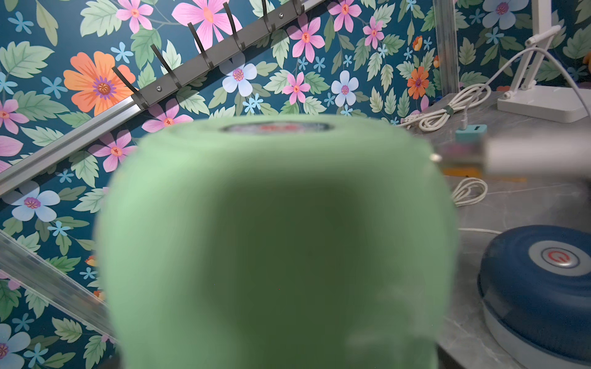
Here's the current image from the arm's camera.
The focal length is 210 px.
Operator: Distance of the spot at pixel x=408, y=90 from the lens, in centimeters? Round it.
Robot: 65 centimeters
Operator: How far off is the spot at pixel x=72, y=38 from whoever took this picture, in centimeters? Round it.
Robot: 37 centimeters
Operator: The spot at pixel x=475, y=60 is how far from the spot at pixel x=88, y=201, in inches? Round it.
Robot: 42 inches
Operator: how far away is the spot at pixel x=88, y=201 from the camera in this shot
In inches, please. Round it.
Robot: 18 inches
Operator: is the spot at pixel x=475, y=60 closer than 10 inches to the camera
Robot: No
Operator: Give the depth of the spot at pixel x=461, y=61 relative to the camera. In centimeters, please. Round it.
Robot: 64 centimeters
